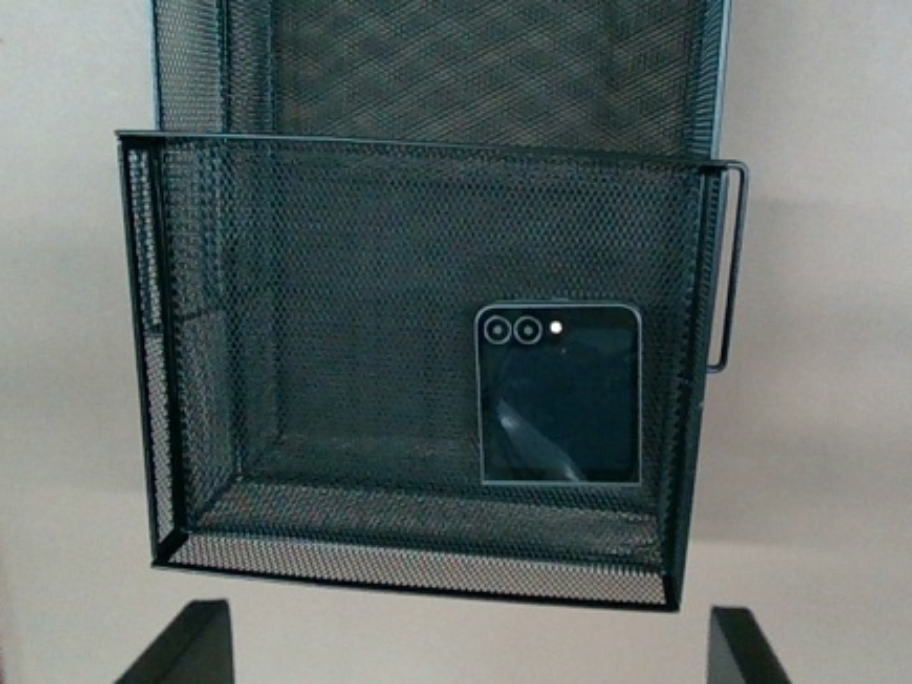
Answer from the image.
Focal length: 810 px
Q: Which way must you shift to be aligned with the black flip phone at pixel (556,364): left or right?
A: right
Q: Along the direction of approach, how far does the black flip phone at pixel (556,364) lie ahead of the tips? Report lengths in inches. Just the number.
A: 7.5
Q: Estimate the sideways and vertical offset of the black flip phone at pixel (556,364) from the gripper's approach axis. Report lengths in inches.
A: right 0.9; up 0.9
